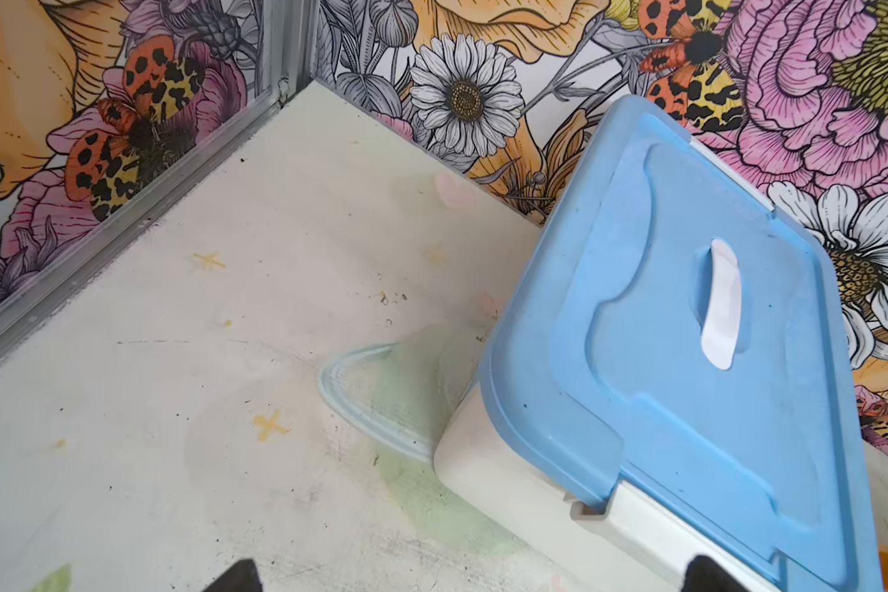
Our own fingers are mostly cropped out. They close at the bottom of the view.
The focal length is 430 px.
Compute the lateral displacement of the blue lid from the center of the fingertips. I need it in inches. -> right 2.5
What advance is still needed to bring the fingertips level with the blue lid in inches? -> 4.3
